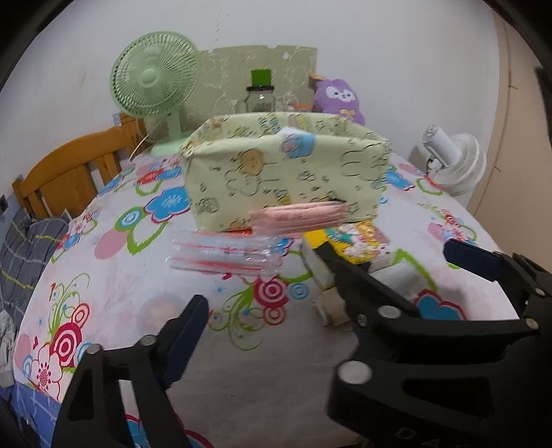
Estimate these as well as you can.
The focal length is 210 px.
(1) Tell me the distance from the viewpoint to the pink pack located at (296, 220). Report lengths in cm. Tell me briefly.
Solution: Estimated at 19.5 centimetres.
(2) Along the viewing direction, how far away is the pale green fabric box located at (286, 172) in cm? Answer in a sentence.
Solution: That's 17.6 centimetres.
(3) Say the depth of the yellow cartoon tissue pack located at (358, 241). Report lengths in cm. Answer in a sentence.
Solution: It's roughly 17.5 centimetres from the lens.
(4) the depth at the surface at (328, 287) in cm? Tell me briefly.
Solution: Depth: 16.3 centimetres.
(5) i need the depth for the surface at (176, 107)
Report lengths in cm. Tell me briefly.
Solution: Approximately 37.4 centimetres.
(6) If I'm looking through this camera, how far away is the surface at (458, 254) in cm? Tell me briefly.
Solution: Close to 11.7 centimetres.
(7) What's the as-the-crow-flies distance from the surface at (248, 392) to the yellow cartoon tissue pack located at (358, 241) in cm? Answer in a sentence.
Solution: I'd say 14.6 centimetres.
